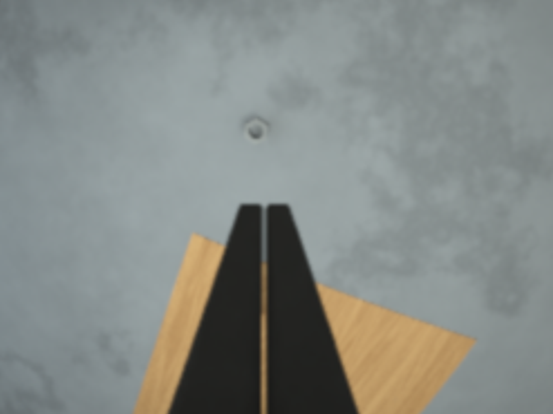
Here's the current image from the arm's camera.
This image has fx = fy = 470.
what depth is the nut near [249, 135] at
Report lengths in millimetres. Around 317 millimetres
Of point [366, 372] and point [341, 193], which one is farther from the camera? Point [366, 372]
Give me the range from the camera to point [236, 133]. Report lengths in millimetres. Around 327 millimetres
Compute the depth of point [278, 142] in camera coordinates. Report lengths in millimetres. Around 325 millimetres
In this picture, how far from the camera is point [307, 184]? Report lengths in millimetres. Around 334 millimetres
